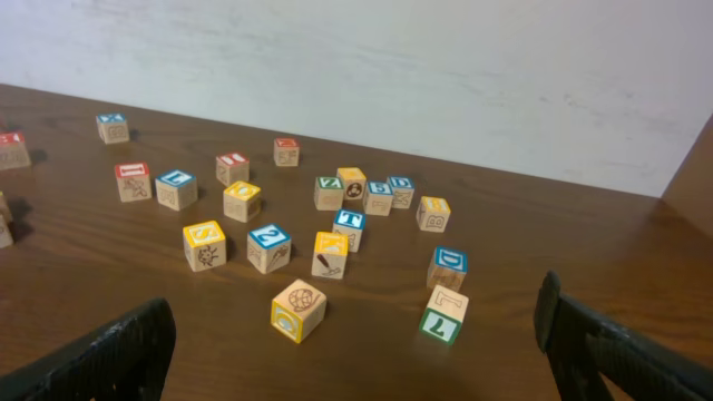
Would a rule saying the gripper must be to the right of the yellow block located at (204, 234), in the camera's view, be satisfied? -> Yes
Relative to the yellow block located at (204, 234), which way, left or right in the camera view, is the gripper's sideways misalignment? -> Right
